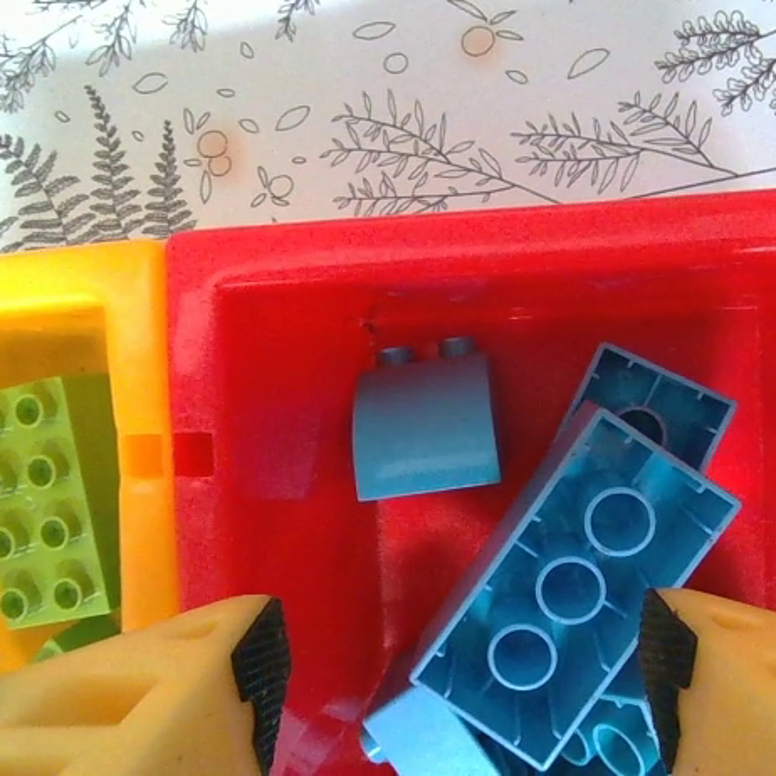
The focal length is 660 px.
Looking from the camera, should the label 'the lime brick near (41, 435) is on the right of the blue lego near (615, 519)' be rejected?
(1) yes
(2) no
(1)
Suppose a robot drags the lime brick near (41, 435) a little to the left. Relative to the image, is that toward the centre or away from the centre?
(1) toward the centre
(2) away from the centre
(2)
In an image editor, if I drag the blue brick near (669, 407) horizontally until it overlaps the gripper, which direction, left or right, do I drag?
(1) left
(2) right
(1)
